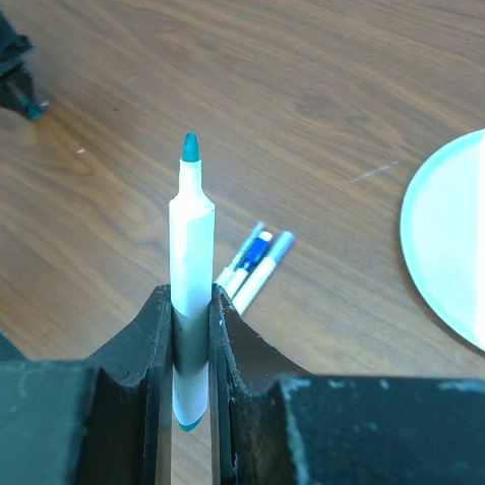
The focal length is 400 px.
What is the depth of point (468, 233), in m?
0.332
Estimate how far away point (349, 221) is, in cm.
36.2
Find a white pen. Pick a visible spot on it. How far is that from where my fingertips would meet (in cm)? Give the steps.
Where the fingertips would meet: pixel (191, 295), depth ≈ 14.9 cm
White pen: pixel (191, 241), depth ≈ 10.5 cm
Ahead = object depth − fingertip depth = 10.5 − 14.9 = -4.4 cm
Right of the fingertips ≈ 0.0 cm
Down from the fingertips ≈ -1.9 cm
Total distance = √(ahead² + right² + down²) = √((-4.4)² + 0.0² + (-1.9)²) = 4.8 cm
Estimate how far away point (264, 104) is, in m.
0.415
